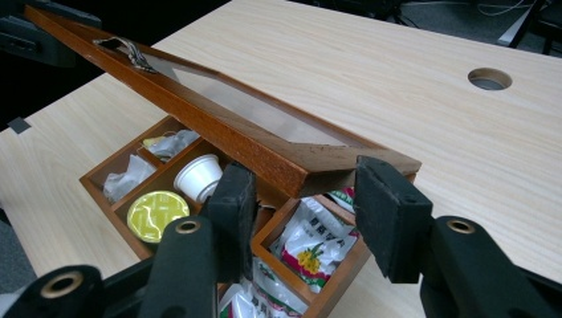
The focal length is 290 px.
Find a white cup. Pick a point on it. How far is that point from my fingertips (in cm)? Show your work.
Where the fingertips would meet: at (303, 175), depth ≈ 11.2 cm
White cup: at (198, 178), depth ≈ 27.8 cm
Forward = object depth - fingertip depth = 27.8 - 11.2 = 16.6 cm
Right of the fingertips ≈ -8.8 cm
Down from the fingertips ≈ 1.2 cm
Distance = sqrt(forward^2 + right^2 + down^2) = sqrt(16.6^2 + (-8.8)^2 + 1.2^2) = 18.8 cm
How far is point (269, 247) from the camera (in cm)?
23.2
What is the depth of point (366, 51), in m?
0.46
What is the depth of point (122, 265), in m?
0.28
